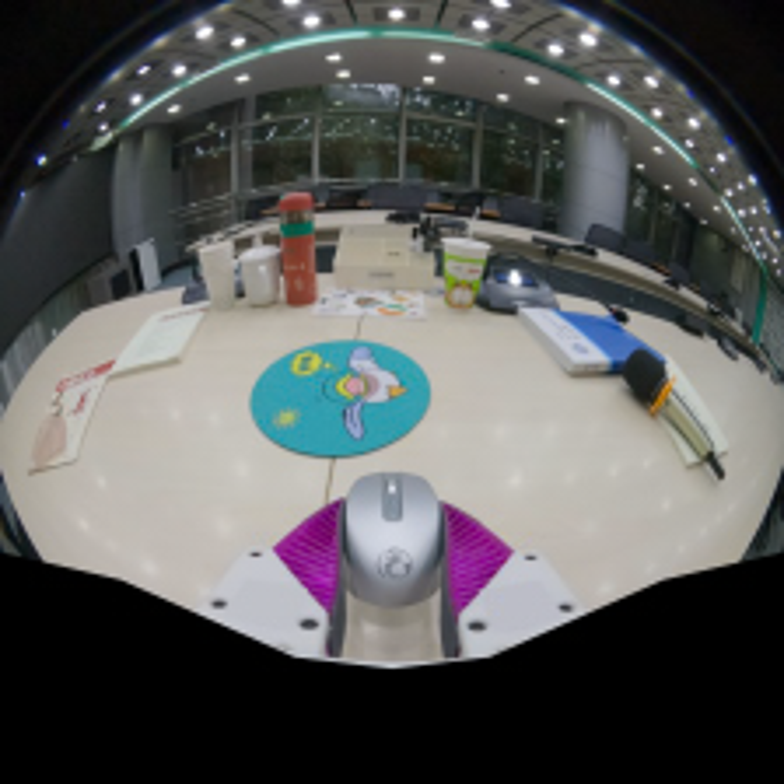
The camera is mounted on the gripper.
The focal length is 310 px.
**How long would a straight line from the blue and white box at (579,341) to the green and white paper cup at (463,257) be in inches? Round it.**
~10 inches

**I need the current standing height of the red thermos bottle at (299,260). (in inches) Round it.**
~8 inches

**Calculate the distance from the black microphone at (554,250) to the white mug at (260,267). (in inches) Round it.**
~65 inches

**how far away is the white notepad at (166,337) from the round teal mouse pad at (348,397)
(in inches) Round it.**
~16 inches

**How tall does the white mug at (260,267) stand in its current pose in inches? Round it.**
~4 inches

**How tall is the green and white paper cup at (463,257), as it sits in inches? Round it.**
~5 inches

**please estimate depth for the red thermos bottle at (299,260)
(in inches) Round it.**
~20 inches

